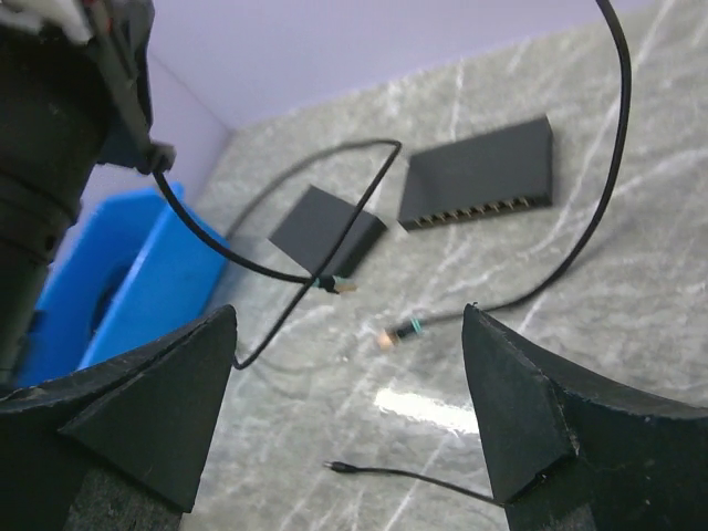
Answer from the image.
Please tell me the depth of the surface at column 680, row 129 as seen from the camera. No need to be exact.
It's about 37 cm away.
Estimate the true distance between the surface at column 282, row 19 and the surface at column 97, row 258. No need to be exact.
They're about 51 cm apart.
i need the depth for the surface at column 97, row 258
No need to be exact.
Approximately 76 cm.
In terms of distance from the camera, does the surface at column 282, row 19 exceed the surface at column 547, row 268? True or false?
true
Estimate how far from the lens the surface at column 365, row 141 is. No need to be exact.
The depth is 64 cm.
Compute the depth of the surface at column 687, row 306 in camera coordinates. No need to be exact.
Depth: 31 cm.
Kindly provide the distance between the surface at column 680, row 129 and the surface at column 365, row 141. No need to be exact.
They're about 39 cm apart.
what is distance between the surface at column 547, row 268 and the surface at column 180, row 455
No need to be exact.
My estimate is 35 cm.
